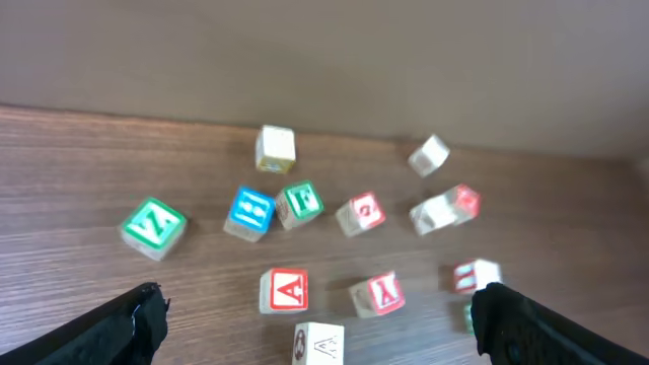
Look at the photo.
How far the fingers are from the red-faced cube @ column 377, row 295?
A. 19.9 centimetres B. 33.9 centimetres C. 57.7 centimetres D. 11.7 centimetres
A. 19.9 centimetres
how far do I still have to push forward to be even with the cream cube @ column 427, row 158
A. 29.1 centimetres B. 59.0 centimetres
A. 29.1 centimetres
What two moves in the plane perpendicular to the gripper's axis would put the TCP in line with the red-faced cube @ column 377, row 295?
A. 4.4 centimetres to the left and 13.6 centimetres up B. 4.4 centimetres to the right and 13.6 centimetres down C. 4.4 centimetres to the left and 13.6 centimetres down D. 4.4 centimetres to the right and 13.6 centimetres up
B. 4.4 centimetres to the right and 13.6 centimetres down
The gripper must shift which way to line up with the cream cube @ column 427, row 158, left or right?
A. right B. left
A. right
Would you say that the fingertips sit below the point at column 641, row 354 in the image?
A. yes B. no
B. no
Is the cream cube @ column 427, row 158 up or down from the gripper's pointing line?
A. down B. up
A. down
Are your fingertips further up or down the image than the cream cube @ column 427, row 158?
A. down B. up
A. down
